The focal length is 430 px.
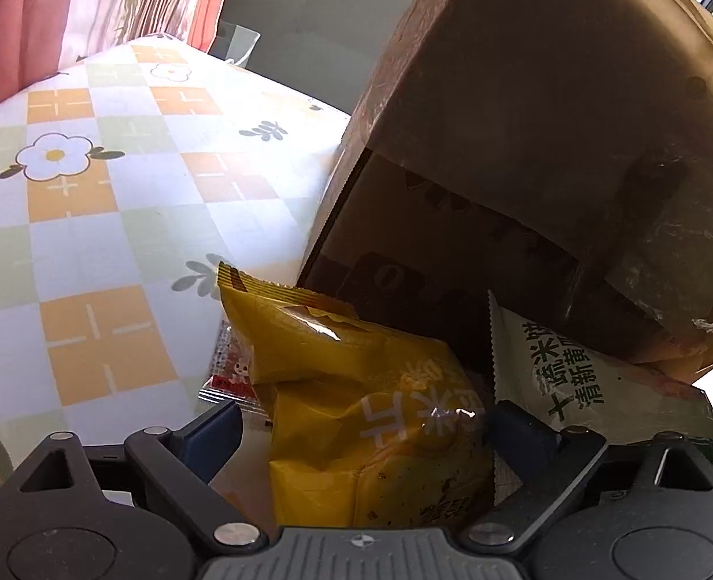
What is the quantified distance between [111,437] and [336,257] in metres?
0.133

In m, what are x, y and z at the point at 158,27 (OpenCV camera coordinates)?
(-0.263, -0.350, 0.454)

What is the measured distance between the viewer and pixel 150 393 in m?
0.167

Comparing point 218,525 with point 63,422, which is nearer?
point 218,525

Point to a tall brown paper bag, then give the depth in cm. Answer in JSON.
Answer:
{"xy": [575, 132], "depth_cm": 15.5}

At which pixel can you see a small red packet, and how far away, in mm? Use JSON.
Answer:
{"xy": [228, 375], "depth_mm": 189}

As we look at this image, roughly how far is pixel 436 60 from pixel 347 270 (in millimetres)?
109

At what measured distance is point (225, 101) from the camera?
0.349m

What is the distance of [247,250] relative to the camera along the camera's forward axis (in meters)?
0.245

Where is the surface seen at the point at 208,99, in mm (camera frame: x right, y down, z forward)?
(-130, -167, 339)

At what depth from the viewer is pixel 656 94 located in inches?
5.15

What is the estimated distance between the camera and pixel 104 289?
7.33 inches

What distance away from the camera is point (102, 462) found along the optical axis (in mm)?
80

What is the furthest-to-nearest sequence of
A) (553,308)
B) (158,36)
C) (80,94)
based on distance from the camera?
1. (158,36)
2. (80,94)
3. (553,308)

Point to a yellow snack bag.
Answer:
(366, 410)

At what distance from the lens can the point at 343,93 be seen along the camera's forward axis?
1368 mm

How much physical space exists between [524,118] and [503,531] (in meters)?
0.153

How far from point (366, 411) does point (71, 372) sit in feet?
0.426

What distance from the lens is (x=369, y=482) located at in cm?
11.3

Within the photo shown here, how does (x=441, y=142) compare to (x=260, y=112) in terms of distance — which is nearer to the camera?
(x=441, y=142)

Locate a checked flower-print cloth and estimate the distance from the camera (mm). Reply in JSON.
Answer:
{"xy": [83, 236], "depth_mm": 198}
